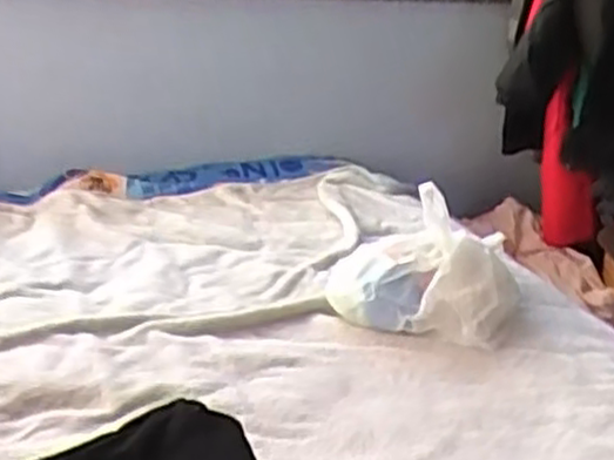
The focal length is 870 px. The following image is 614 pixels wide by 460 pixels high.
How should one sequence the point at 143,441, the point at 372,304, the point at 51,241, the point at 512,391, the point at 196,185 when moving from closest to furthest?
the point at 143,441 → the point at 512,391 → the point at 372,304 → the point at 51,241 → the point at 196,185

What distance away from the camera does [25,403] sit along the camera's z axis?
91.0 cm

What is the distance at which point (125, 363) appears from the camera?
3.284 feet

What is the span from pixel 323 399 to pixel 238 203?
1.867ft

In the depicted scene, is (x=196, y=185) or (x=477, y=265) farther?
(x=196, y=185)

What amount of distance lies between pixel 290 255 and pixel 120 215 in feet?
1.100

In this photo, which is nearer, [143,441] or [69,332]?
[143,441]

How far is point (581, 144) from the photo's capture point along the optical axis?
4.582 ft

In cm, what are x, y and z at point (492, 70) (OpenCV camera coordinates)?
(33.5, -28.7, 155.8)

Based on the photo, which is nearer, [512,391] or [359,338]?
[512,391]

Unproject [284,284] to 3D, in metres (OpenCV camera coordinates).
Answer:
(-0.030, 0.074, 1.175)

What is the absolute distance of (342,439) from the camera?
2.877 ft

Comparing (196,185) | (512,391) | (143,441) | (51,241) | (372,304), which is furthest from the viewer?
(196,185)

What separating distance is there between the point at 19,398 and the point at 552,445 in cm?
55.0

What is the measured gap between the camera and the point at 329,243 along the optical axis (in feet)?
4.326

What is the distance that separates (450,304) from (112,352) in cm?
40.0

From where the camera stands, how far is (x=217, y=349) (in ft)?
3.385

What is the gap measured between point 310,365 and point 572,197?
0.712m

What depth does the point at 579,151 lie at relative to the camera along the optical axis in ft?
4.615

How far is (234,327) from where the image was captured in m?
1.069

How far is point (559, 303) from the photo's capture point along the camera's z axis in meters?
1.115

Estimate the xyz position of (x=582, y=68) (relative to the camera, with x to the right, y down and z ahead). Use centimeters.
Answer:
(44.8, -26.2, 139.7)

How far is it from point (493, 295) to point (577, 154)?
0.484 meters
